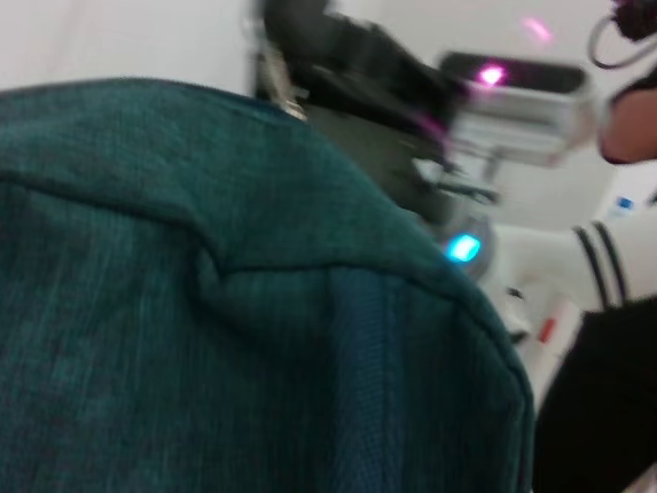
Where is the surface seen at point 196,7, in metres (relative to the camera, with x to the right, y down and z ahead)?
(-0.155, -0.282, 0.831)

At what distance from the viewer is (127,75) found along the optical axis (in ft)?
2.49

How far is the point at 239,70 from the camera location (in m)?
1.03

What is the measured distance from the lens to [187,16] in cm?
82.0

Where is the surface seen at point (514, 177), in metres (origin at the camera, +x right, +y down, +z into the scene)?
(0.428, -0.160, 1.631)

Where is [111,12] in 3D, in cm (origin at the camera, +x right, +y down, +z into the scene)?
(-20.9, -22.6, 68.0)

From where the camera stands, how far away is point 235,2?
92.5 centimetres

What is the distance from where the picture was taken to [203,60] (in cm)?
90.8

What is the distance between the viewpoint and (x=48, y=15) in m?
0.60

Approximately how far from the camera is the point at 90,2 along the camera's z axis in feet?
2.11

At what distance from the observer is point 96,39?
2.219 feet

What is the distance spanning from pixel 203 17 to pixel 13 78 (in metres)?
0.33

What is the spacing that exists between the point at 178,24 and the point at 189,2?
28 millimetres

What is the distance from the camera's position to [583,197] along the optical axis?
1.72 meters
